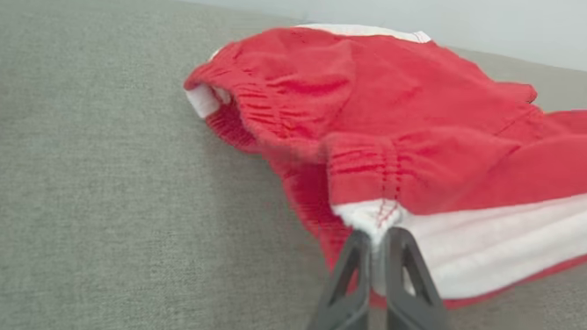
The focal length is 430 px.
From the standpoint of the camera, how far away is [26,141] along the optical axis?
0.21 meters

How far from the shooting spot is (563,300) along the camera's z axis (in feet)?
0.70

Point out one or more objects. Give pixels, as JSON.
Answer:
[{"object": "garment", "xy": [480, 147]}]

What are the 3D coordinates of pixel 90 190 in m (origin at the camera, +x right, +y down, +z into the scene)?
(-0.087, 0.012, 0.202)

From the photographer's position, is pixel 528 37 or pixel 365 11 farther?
pixel 528 37

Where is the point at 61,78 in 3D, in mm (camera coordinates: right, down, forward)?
(-120, -45, 250)

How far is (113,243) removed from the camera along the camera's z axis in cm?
18.6

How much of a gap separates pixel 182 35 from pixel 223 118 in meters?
0.10

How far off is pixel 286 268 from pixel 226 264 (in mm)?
26

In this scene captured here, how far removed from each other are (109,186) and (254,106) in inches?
2.87

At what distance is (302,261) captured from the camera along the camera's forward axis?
196mm

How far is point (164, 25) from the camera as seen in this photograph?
1.036ft

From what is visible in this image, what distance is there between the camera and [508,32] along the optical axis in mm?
630

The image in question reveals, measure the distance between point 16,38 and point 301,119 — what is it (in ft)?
0.58

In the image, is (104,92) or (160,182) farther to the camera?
(104,92)

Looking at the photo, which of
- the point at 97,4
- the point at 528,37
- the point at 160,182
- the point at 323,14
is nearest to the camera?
the point at 160,182

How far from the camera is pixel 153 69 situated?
272 mm

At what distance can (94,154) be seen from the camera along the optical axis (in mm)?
216
